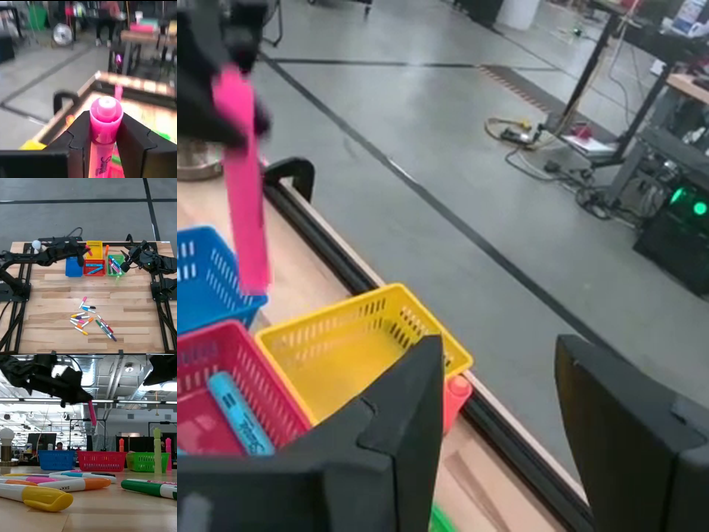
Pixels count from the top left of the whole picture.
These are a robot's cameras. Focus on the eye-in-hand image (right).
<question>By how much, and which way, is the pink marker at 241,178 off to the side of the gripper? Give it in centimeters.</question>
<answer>11.7 to the left</answer>
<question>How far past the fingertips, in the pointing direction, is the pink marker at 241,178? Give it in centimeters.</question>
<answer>14.3</answer>
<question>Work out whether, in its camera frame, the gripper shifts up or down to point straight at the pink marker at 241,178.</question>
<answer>up</answer>
